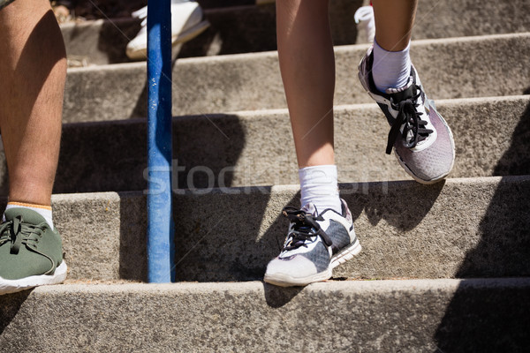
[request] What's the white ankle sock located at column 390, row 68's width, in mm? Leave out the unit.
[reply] 67
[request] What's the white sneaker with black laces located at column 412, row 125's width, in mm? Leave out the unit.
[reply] 96
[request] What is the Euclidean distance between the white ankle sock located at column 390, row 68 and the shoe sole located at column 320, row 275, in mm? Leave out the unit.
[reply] 355
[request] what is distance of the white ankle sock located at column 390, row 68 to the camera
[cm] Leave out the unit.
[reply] 127.9
